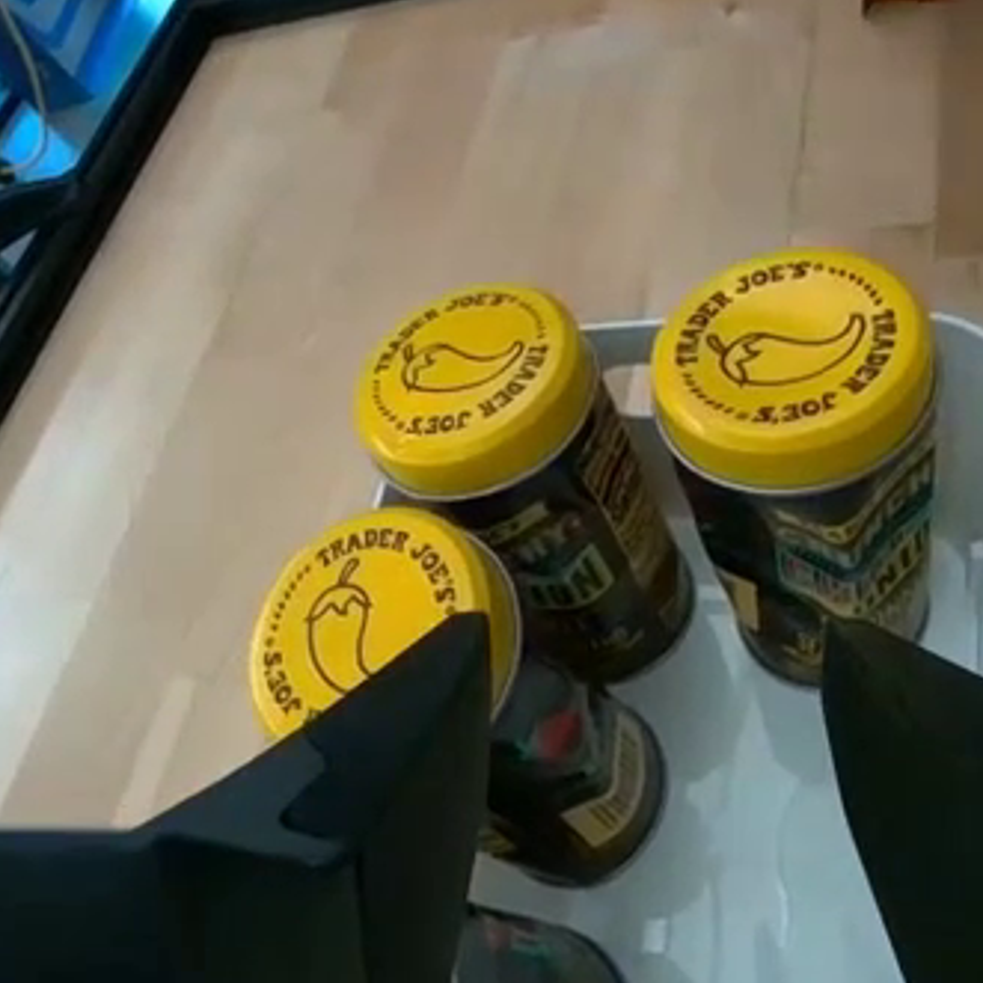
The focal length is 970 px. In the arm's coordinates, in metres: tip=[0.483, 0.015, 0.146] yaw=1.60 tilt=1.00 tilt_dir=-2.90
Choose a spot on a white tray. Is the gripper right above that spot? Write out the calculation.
White tray: at (732, 919)
Going straight down, the gripper lands at: (789, 913)
Gap right in the picture: about -0.014 m
Gap up in the picture: about 0.000 m
Picture right, in the arm's axes = (cos(yaw), sin(yaw)) = (cos(1.60), sin(1.60)) = (-0.029, 1.000)
Picture up, in the arm's axes = (-sin(yaw), cos(yaw)) = (-1.000, -0.029)
Move = gap right * picture right + gap up * picture up = -0.014 * (-0.029, 1.000) + 0.000 * (-1.000, -0.029) = (0.000, -0.014) m
New position = tip + move = (0.483, 0.015) + (0.000, -0.014) = (0.483, 0.001) m
Length of the move = sqrt(0.000^2 + (-0.014)^2) = 0.014 m
Lined up (within 0.02 m)? 0.014 < 0.02, so yes
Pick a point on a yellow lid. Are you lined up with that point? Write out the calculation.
Yellow lid: at (791, 363)
Going straight down, the gripper lands at: (789, 913)
Gap right in the picture: about 0.023 m
Gap up in the picture: about 0.065 m
Picture right, in the arm's axes = (cos(yaw), sin(yaw)) = (cos(1.60), sin(1.60)) = (-0.029, 1.000)
Picture up, in the arm's axes = (-sin(yaw), cos(yaw)) = (-1.000, -0.029)
Move = gap right * picture right + gap up * picture up = 0.023 * (-0.029, 1.000) + 0.065 * (-1.000, -0.029) = (-0.066, 0.021) m
New position = tip + move = (0.483, 0.015) + (-0.066, 0.021) = (0.417, 0.036) m
Length of the move = sqrt((-0.066)^2 + 0.021^2) = 0.069 m
Lined up (within 0.02 m)? 0.069 >= 0.02, so no
